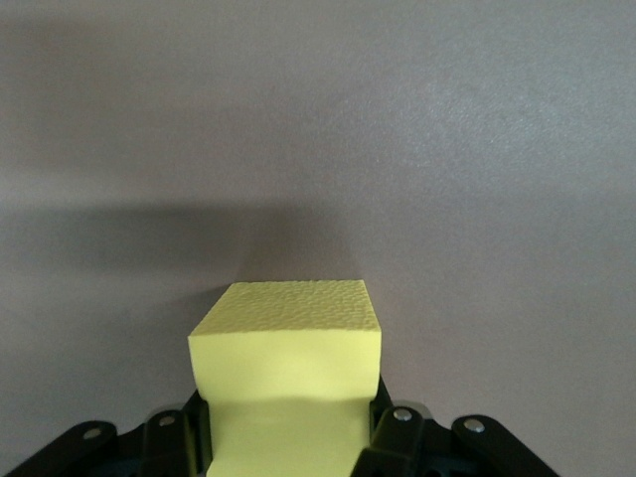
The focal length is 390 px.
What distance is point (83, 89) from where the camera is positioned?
163mm

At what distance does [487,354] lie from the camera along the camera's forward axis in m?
0.183

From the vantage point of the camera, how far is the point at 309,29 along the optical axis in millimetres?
158

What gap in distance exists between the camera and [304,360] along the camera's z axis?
116 millimetres

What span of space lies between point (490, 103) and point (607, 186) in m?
0.065

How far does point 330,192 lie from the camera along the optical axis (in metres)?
0.169

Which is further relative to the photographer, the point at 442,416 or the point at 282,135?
the point at 442,416

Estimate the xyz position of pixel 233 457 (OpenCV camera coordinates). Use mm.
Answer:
(-29, 71, 125)

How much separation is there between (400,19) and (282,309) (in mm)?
127

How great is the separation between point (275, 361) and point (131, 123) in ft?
0.397

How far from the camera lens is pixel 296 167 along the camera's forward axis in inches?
6.58

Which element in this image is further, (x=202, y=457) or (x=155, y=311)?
(x=155, y=311)

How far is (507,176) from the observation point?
6.64 inches

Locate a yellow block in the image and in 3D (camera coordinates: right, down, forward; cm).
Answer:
[286, 343], at (-1.0, 3.1, 11.5)

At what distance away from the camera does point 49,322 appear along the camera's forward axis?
18.2 centimetres

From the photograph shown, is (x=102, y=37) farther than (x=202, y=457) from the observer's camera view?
Yes

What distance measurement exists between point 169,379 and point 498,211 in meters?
0.173

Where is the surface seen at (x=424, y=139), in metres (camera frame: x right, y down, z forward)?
(0.045, -0.043, 0.166)
